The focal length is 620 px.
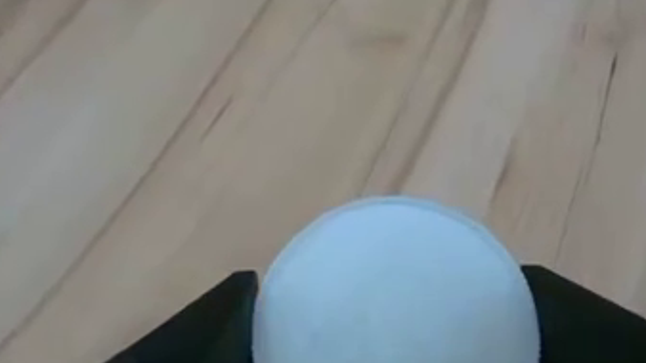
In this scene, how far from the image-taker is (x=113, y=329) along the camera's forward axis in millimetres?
168

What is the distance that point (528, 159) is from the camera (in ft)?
0.61

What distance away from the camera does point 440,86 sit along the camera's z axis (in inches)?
7.94

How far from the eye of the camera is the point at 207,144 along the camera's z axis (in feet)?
0.64

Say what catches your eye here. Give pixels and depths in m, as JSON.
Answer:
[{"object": "white cap", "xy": [398, 341], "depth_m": 0.098}]

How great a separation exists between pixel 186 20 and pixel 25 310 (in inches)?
4.39

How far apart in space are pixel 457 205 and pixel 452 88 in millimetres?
42

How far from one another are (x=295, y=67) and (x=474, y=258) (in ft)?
0.40

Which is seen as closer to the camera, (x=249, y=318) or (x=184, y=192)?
(x=249, y=318)

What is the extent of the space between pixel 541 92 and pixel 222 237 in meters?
0.11

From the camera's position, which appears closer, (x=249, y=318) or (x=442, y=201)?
(x=249, y=318)

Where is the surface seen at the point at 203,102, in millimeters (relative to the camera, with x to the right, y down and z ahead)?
(-39, -26, 204)

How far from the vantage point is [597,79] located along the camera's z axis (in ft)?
0.66

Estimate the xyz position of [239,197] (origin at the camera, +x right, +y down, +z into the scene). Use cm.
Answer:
(-2.5, 0.5, 18.6)

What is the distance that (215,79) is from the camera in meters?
0.21

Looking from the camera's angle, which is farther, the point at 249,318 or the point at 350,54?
the point at 350,54

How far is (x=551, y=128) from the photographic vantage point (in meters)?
0.19

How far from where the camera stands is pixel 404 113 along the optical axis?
0.648ft
